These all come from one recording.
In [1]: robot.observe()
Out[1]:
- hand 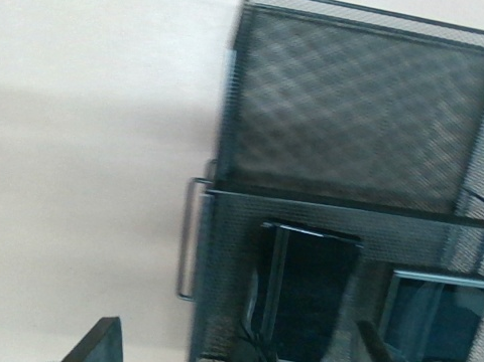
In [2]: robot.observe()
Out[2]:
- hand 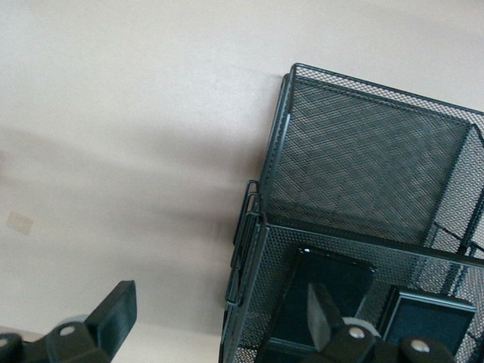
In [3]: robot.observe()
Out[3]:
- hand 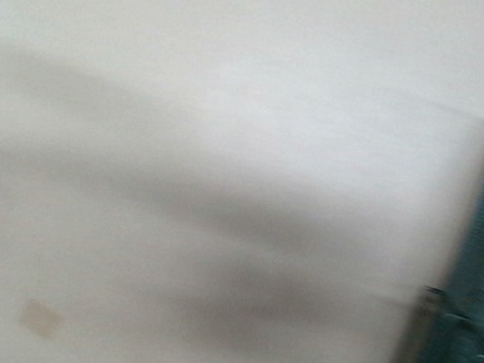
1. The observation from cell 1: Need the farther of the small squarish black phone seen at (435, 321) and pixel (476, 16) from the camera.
I think pixel (476, 16).
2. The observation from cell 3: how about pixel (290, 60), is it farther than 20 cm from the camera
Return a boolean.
true
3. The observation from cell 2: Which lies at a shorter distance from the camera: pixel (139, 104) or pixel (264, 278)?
Pixel (264, 278) is closer to the camera.
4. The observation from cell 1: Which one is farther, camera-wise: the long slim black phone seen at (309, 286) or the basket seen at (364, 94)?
The basket, it's more distant.
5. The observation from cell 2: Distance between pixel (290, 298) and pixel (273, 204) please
About 14.2 cm apart.
